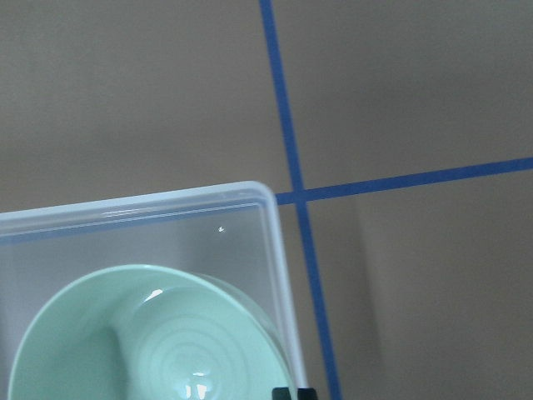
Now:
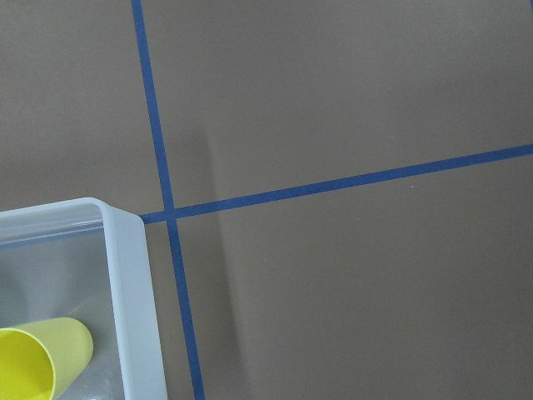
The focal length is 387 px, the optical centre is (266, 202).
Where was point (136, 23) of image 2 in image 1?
out of view
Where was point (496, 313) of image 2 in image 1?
out of view
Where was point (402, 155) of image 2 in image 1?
out of view
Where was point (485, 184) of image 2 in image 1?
out of view
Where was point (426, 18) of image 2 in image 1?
out of view
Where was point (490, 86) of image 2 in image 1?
out of view
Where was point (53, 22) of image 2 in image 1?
out of view
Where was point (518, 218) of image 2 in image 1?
out of view
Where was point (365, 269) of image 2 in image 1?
out of view
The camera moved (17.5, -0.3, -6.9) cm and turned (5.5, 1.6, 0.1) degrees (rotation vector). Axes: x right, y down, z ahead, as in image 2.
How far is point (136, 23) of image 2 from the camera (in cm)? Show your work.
Match in image 1: out of view, so can't triangulate
Depth by eye ≈ 39.9 cm
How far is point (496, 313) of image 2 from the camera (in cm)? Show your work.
Match in image 1: out of view, so can't triangulate
Depth by eye ≈ 37.3 cm
